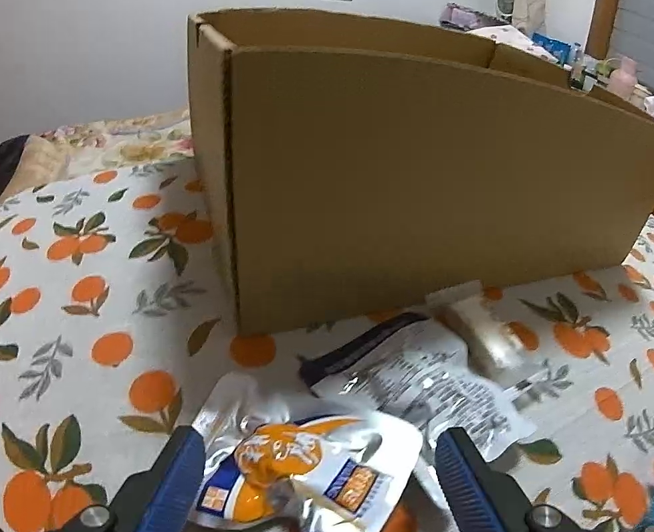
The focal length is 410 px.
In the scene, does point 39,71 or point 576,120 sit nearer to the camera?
point 576,120

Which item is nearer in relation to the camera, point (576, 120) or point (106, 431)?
point (106, 431)

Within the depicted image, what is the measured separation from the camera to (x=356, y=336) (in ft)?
0.618

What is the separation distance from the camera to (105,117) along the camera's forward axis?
173.7cm

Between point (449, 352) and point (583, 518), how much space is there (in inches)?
3.73

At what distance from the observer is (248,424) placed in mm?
144

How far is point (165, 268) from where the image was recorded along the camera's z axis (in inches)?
8.42

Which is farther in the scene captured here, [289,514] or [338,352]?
[338,352]

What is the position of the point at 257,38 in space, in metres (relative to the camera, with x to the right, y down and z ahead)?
(-0.056, -0.191, 0.301)

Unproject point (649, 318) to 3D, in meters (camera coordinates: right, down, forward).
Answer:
(0.234, 0.028, 0.228)

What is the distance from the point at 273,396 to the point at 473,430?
0.079 m

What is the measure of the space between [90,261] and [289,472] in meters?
0.176

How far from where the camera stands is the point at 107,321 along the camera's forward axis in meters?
0.180

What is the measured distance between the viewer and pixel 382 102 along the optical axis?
0.126 m

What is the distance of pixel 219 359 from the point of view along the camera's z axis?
17.0cm

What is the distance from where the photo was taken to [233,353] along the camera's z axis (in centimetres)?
17.3

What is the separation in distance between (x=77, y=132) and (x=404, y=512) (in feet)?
4.180

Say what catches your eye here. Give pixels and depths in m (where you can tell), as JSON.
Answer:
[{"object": "orange-print bedspread", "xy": [70, 309], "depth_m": 0.183}, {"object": "clear-wrapped pale snack", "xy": [485, 337]}, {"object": "cardboard box", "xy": [426, 169], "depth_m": 0.151}, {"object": "silver pouch", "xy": [426, 383], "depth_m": 0.147}]
